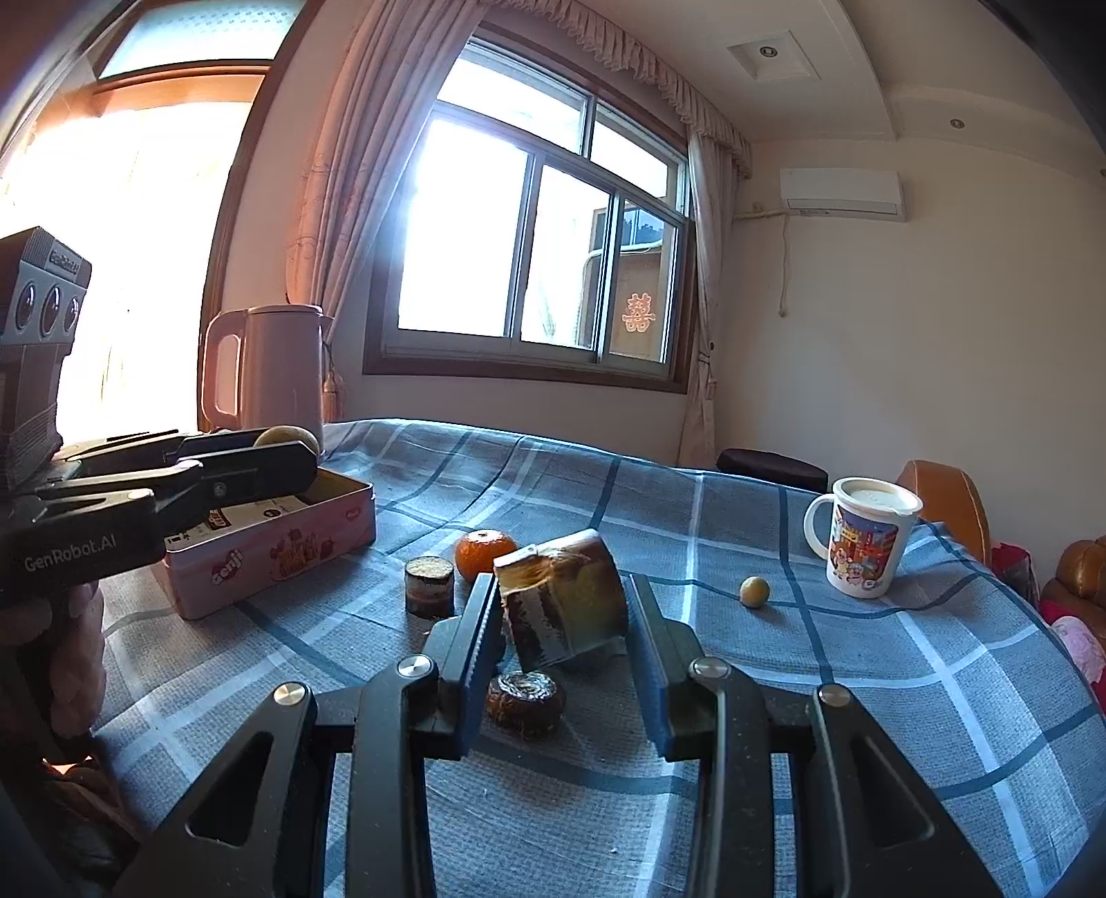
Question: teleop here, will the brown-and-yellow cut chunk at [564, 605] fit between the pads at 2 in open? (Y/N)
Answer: Y.

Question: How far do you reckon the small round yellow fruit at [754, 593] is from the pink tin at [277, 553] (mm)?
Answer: 362 mm.

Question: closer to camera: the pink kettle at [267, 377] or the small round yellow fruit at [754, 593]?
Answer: The small round yellow fruit.

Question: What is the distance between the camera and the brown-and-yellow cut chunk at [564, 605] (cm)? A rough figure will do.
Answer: 10 cm.

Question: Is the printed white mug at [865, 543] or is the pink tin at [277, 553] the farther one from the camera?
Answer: The printed white mug.

